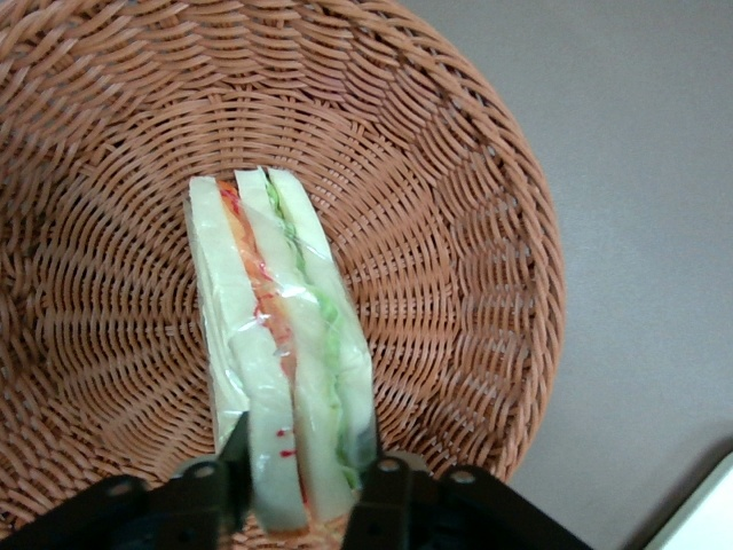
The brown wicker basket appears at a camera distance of 9.1 inches.
